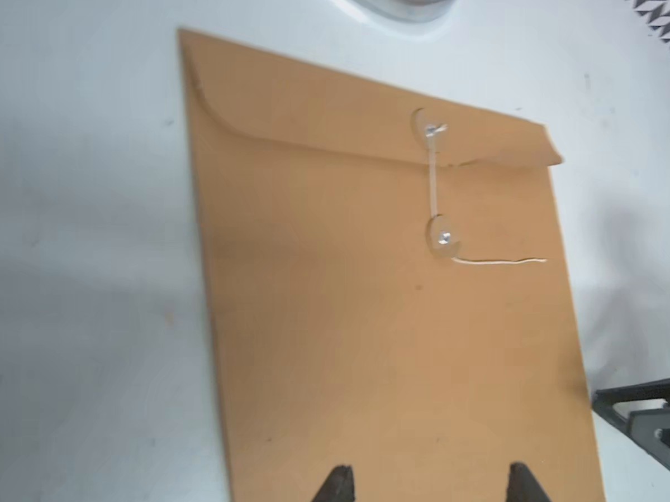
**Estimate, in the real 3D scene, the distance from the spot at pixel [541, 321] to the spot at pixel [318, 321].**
178 mm.

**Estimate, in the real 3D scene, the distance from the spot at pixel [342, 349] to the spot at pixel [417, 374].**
47 mm.

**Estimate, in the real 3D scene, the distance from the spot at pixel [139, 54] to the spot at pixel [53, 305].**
90 mm.

